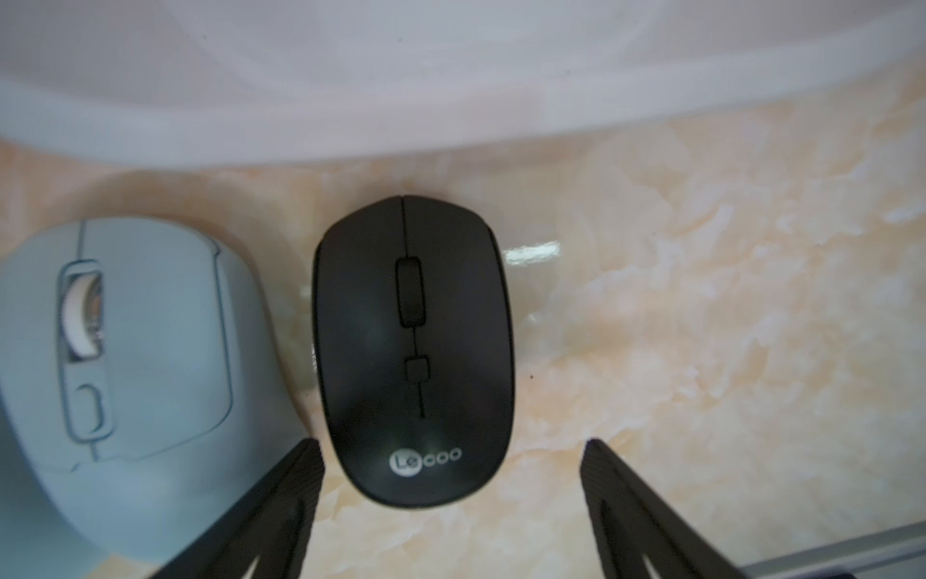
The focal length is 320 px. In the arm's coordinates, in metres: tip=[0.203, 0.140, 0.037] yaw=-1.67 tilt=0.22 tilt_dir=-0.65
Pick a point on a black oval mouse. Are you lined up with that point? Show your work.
Black oval mouse: at (410, 296)
Going straight down, the gripper lands at: (456, 465)
Offset right in the picture: about -0.012 m
Offset up in the picture: about 0.047 m
Picture right, in the arm's axes = (cos(yaw), sin(yaw)) = (cos(-1.67), sin(-1.67)) = (-0.099, -0.995)
Picture up, in the arm's axes = (-sin(yaw), cos(yaw)) = (0.995, -0.099)
Move = offset right * picture right + offset up * picture up = -0.012 * (-0.099, -0.995) + 0.047 * (0.995, -0.099) = (0.048, 0.007) m
Target = tip + move = (0.203, 0.140) + (0.048, 0.007) = (0.251, 0.147) m
Distance to move = sqrt(0.048^2 + 0.007^2) = 0.049 m
Lined up (within 0.02 m)? 0.049 >= 0.02, so no
